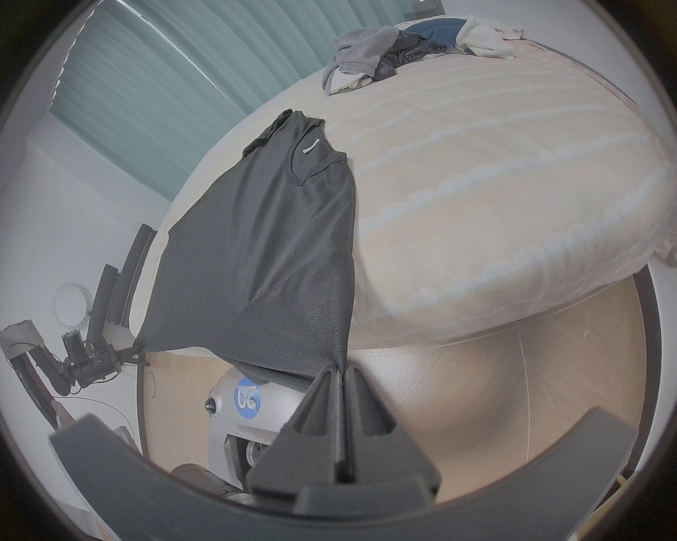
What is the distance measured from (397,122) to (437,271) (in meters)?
0.205

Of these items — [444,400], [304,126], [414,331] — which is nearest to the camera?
[414,331]

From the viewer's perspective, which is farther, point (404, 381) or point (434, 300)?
point (404, 381)

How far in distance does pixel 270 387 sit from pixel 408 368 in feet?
1.164

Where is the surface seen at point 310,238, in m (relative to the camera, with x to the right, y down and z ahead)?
(-0.025, -0.029, 0.164)

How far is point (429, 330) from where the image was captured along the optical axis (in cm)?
14.1

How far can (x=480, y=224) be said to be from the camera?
106 mm

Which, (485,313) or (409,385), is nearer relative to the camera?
(485,313)

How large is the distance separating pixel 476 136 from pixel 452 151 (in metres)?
0.038

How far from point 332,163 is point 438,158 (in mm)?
114

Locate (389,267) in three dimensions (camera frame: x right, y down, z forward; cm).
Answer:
(3.8, -0.2, 13.1)

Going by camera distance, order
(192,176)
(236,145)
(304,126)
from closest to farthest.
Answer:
(304,126), (236,145), (192,176)

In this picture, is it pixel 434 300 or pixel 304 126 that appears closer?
pixel 434 300

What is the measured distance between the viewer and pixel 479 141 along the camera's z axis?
0.124 m

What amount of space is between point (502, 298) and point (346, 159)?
210 mm

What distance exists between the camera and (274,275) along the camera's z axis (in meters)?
0.179

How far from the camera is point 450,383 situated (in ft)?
1.225

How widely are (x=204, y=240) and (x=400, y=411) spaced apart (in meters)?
0.617

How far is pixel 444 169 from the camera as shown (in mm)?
131

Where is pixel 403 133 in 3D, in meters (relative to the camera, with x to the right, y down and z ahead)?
(0.077, -0.161, 0.176)

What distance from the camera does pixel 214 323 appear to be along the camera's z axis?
0.685 ft

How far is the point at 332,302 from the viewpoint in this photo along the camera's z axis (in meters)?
0.126

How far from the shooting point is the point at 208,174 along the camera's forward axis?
0.566 m
